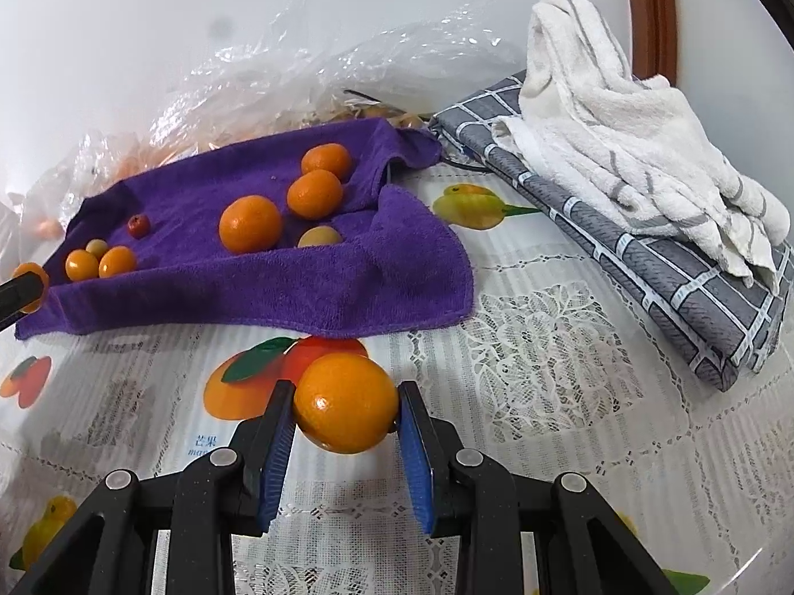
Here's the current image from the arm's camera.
Operator: Depth estimate for the orange at (346, 400), please. No need to be exact.
Robot: 10 cm
Operator: Estimate the orange at (346, 400)'s real width, not how big it looks in the image. No need to be exact.
Robot: 3 cm
Operator: Quick one: depth of the purple towel at (401, 271)? No need to be exact.
Robot: 16 cm
